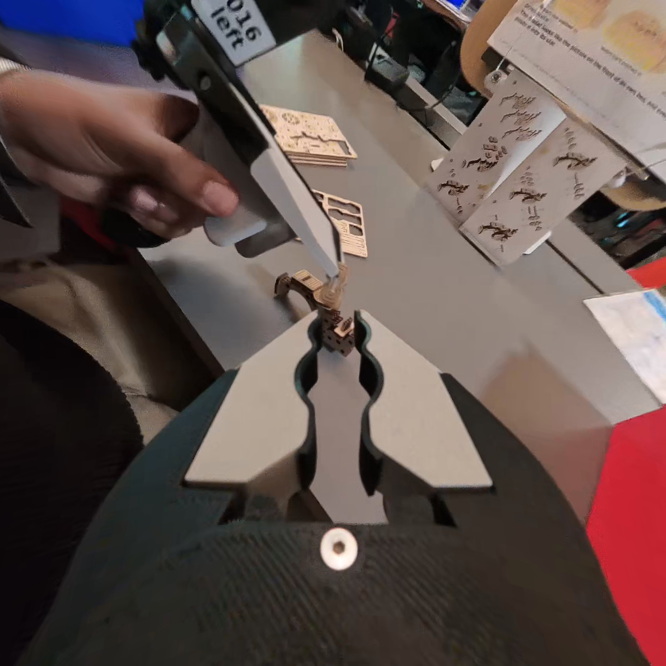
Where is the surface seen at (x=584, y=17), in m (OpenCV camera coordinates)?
(0.286, -0.356, 0.343)

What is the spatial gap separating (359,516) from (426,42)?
7.693ft

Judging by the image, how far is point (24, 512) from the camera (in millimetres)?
123

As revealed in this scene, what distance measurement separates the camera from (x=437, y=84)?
1.92 metres

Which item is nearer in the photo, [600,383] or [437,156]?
[600,383]

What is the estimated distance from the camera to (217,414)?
0.261 feet

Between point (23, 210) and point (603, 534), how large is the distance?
471 millimetres

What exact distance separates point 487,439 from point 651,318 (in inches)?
27.50

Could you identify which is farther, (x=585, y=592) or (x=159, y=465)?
(x=159, y=465)

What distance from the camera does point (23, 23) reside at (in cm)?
32.4

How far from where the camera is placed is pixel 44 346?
209 millimetres

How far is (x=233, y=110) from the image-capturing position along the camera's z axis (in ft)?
0.46

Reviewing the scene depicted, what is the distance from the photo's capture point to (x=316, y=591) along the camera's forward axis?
0.146ft

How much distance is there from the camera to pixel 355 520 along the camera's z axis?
198 millimetres

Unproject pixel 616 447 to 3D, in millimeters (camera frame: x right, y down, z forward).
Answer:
(297, 120, 307)

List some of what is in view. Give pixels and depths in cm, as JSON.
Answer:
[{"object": "small wooden model", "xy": [306, 286], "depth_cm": 23.6}, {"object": "grey table", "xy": [429, 290], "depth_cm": 34.9}, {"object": "punched-out sheet", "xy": [349, 227], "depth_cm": 35.1}, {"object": "paper sheet", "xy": [652, 345], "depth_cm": 47.7}]

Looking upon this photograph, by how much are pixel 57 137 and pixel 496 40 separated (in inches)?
19.14
